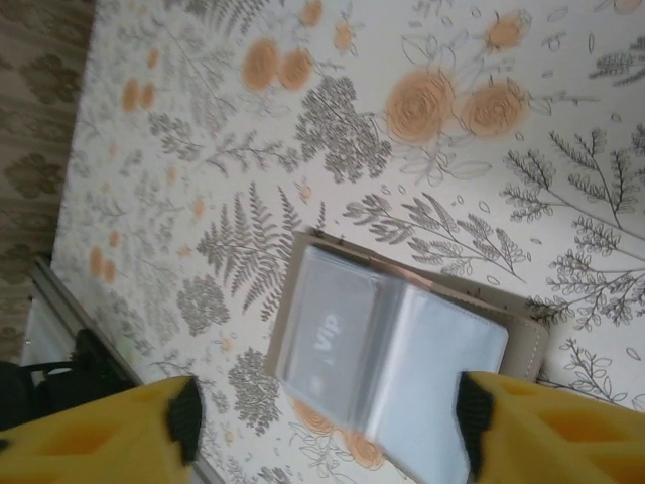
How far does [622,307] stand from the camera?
16.1 cm

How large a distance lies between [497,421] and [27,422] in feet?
1.31

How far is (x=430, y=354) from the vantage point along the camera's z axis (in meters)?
0.20

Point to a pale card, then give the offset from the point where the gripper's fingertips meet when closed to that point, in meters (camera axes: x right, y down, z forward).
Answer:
(329,343), offset (0.001, 0.026, 0.146)

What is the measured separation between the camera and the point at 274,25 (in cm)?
29.7

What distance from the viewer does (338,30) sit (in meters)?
0.26

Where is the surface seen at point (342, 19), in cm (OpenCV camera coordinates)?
(1.1, -14.6, 25.7)

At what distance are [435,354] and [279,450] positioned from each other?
0.489 ft

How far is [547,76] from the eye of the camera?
181 millimetres

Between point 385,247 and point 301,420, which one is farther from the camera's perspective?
point 301,420

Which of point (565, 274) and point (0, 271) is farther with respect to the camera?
point (0, 271)

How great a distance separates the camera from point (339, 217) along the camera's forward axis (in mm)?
253

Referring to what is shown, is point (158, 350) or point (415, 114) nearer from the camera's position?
point (415, 114)

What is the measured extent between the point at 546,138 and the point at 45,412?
0.46 m

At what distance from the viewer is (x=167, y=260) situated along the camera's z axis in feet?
1.24

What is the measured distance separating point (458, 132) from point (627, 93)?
7.2 centimetres

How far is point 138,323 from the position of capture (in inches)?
16.07

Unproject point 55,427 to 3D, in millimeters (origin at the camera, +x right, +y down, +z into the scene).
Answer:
(-46, 31, 66)
